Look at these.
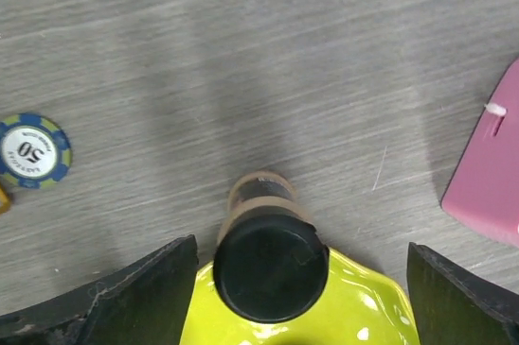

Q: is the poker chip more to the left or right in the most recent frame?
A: left
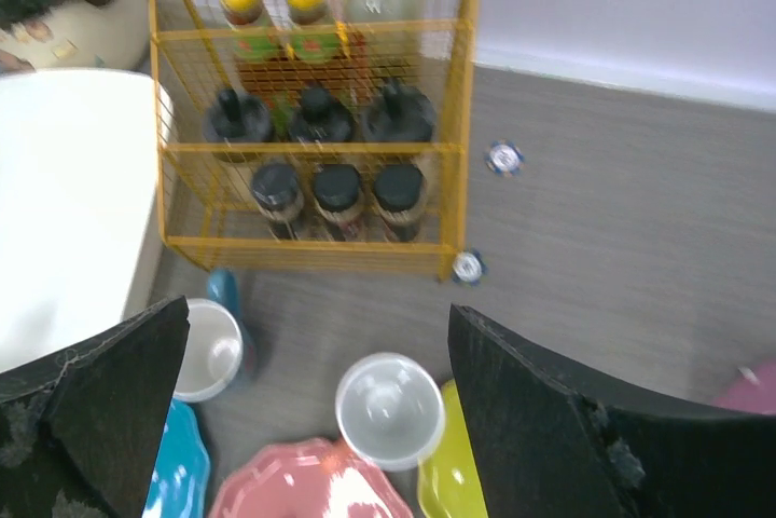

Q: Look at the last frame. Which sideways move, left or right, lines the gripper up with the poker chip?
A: right
